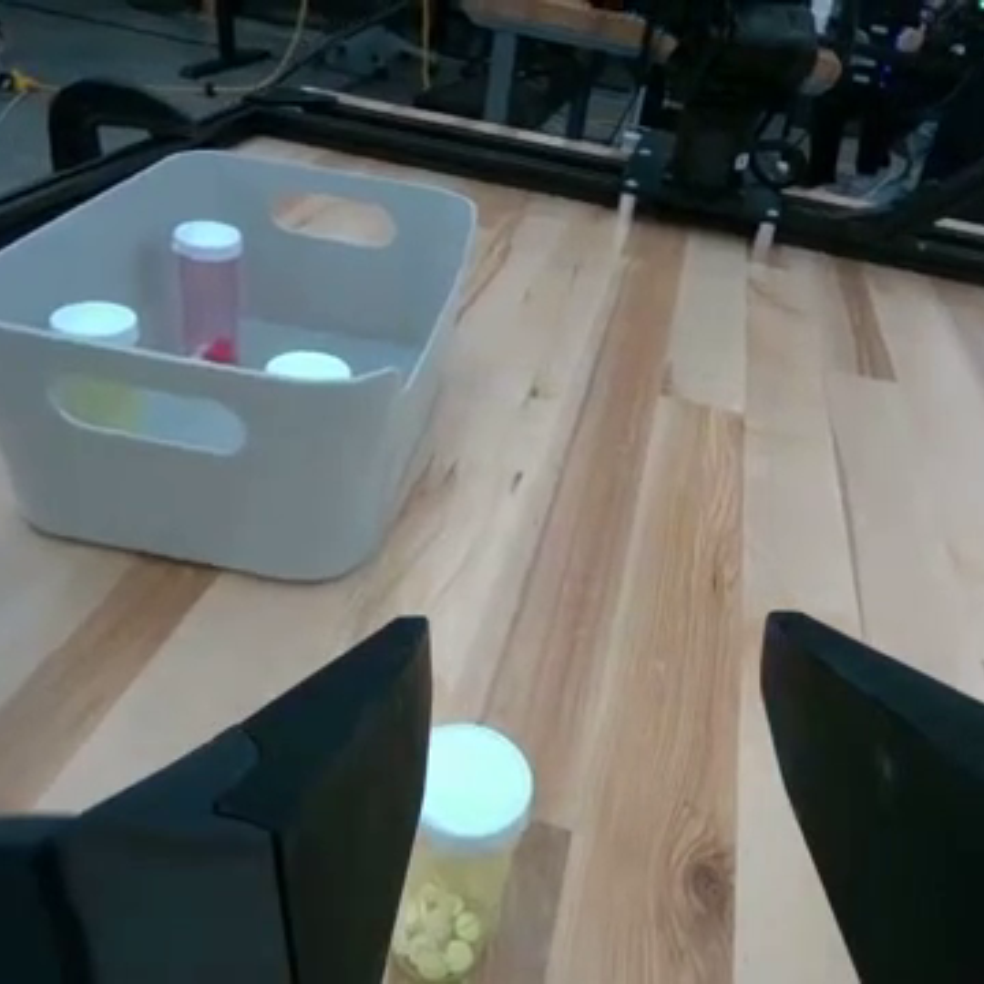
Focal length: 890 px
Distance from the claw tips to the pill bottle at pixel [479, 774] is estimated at 8.4 centimeters.
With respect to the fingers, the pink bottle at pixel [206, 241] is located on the left.
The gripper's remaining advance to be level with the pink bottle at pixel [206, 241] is 28.2 centimeters.
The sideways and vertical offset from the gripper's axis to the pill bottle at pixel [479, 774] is 2.0 centimeters left and 6.0 centimeters down.
